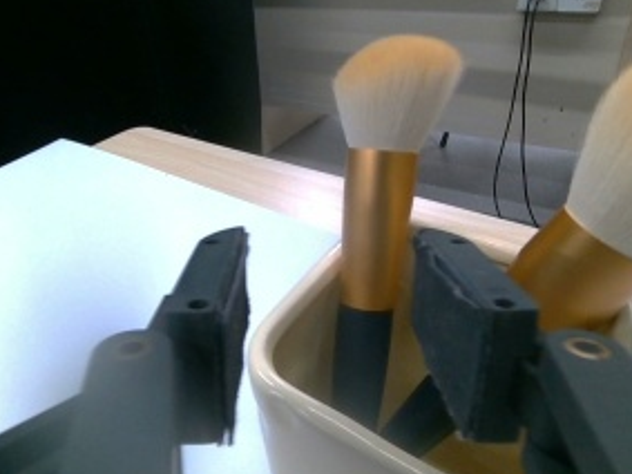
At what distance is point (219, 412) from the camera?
0.256 ft

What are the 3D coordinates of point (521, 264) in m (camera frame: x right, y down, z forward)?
(0.050, 0.007, 0.122)

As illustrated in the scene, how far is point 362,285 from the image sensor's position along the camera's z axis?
0.141 m

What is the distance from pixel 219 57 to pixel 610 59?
37.19 inches

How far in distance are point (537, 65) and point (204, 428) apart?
4.441 ft

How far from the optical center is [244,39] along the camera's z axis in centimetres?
121.6

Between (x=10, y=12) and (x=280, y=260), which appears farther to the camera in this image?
(x=10, y=12)

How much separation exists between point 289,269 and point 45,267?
0.180 meters

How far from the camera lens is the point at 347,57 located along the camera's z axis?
59.30 inches

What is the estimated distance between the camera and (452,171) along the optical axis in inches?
68.40

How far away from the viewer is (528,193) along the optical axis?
1465 millimetres

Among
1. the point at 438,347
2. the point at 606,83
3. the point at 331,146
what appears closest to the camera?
the point at 438,347

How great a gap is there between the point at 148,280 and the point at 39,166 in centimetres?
26.6

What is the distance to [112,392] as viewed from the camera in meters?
0.057

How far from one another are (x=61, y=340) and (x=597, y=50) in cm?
127.1

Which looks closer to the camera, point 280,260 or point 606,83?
point 280,260

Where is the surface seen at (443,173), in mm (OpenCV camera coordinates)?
(443, -223, 1726)

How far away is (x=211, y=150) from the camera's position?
0.533 meters

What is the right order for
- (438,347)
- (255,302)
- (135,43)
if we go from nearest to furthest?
(438,347) < (255,302) < (135,43)

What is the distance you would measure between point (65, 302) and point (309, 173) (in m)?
0.246

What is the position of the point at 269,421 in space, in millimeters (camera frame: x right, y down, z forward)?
(-12, 46, 120)

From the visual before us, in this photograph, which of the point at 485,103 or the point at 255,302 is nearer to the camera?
the point at 255,302

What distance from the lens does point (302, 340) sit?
0.459 ft
